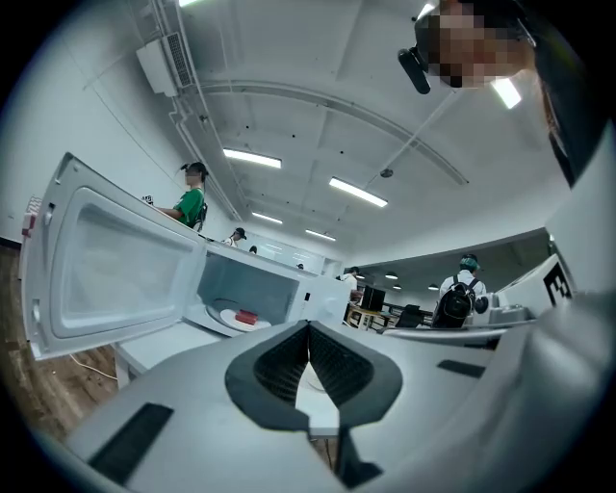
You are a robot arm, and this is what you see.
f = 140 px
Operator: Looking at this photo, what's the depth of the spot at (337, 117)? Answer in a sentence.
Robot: The spot at (337, 117) sits 1.96 meters from the camera.
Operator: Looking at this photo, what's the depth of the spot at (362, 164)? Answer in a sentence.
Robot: From the lens, the spot at (362, 164) is about 2.75 meters away.
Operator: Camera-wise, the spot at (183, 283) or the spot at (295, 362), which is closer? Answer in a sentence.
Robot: Of the spot at (183, 283) and the spot at (295, 362), the camera is closer to the spot at (295, 362).
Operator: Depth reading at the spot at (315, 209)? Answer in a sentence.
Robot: The distance from the camera to the spot at (315, 209) is 5.03 meters.
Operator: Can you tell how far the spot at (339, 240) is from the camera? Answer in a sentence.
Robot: Seen from the camera, the spot at (339, 240) lies at a depth of 5.69 meters.
